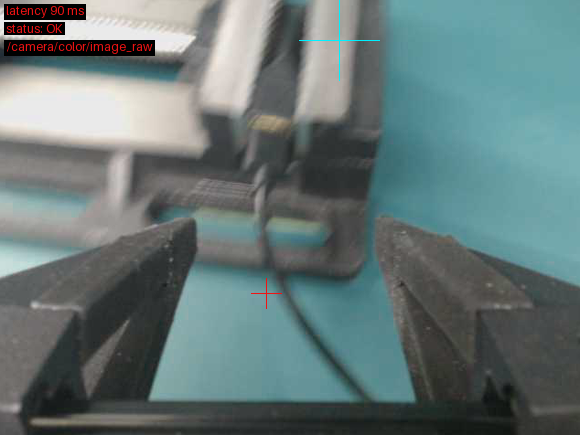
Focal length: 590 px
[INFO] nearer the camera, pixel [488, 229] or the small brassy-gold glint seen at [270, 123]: the small brassy-gold glint seen at [270, 123]
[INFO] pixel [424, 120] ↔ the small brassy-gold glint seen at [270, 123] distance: 5 inches
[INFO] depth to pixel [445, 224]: 10 inches
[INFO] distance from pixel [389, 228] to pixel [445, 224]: 5 inches
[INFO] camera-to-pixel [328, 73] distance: 9 inches
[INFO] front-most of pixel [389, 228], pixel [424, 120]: pixel [389, 228]
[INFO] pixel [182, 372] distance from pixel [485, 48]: 10 inches
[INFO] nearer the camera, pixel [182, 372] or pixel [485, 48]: pixel [182, 372]
